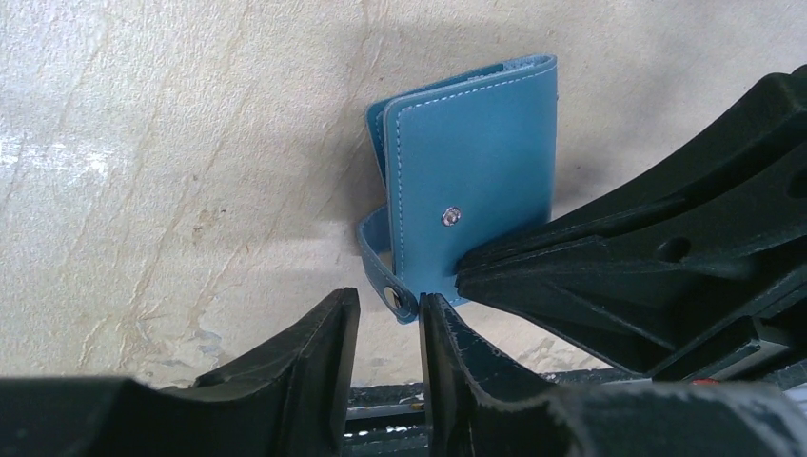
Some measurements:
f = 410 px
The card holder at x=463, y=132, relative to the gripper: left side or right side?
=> right
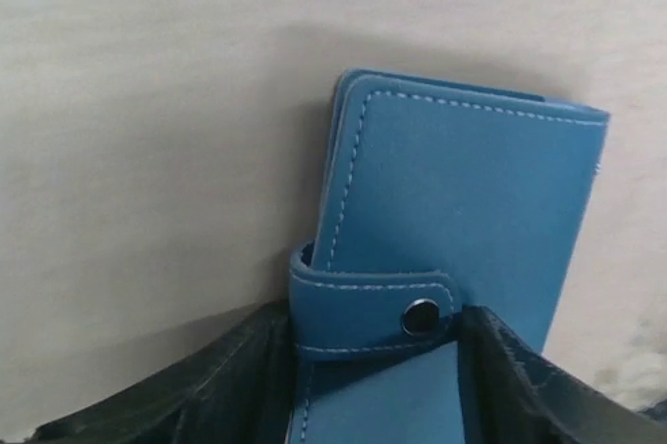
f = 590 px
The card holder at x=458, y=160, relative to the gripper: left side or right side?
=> right
